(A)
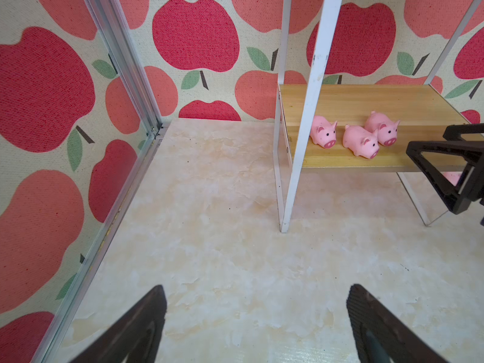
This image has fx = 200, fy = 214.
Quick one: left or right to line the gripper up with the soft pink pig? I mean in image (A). right
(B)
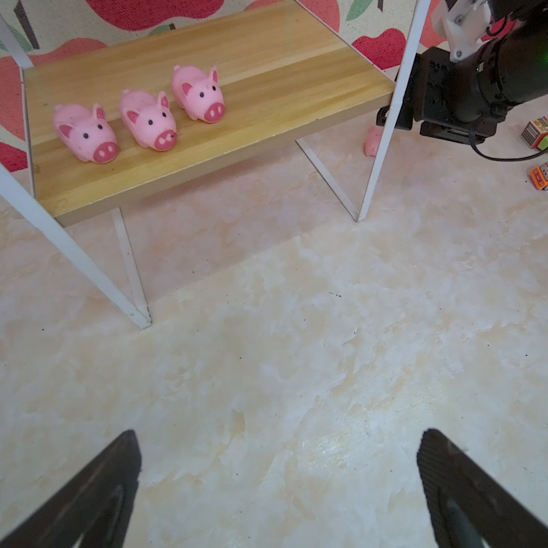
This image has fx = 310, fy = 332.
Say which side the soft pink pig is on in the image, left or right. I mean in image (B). left
